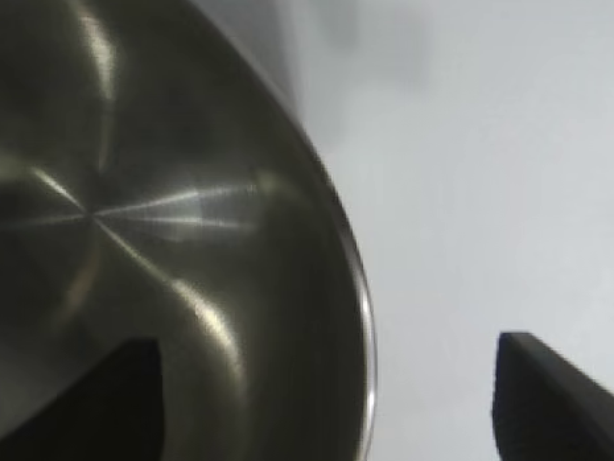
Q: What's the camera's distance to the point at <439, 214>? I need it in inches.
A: 9
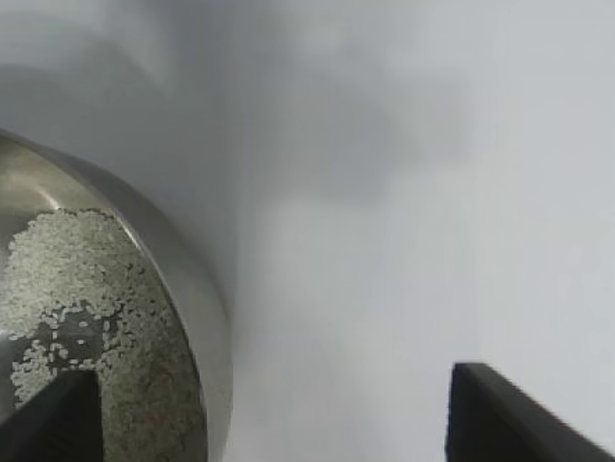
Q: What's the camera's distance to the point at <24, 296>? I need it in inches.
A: 13
